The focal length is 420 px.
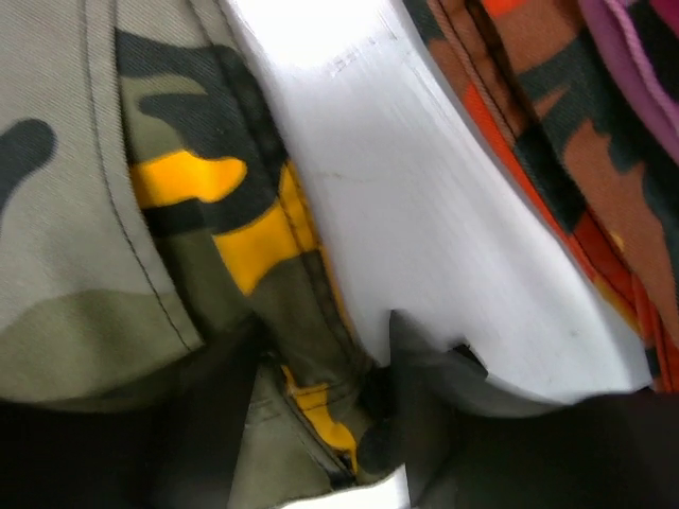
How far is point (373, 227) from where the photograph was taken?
136 millimetres

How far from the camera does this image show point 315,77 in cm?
11.6

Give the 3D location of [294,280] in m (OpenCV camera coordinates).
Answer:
(-0.014, 0.006, 0.128)

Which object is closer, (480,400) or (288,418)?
(480,400)

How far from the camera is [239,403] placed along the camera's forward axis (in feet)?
0.365

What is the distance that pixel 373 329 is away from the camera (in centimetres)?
15.3

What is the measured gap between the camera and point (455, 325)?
152 mm

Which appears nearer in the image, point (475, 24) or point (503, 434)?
point (503, 434)

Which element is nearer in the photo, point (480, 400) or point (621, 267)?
point (480, 400)

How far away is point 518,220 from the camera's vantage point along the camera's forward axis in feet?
0.443

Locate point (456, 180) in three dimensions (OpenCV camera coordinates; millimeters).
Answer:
(36, -25, 129)

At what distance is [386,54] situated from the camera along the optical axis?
0.373ft

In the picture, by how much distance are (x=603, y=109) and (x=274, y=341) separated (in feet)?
0.355

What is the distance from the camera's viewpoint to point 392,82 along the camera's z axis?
117 mm

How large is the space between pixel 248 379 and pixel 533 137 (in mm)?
104

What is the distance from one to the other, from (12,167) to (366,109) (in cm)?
10.2

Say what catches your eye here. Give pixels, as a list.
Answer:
- orange-red garment (552, 159)

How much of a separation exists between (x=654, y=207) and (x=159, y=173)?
126 millimetres
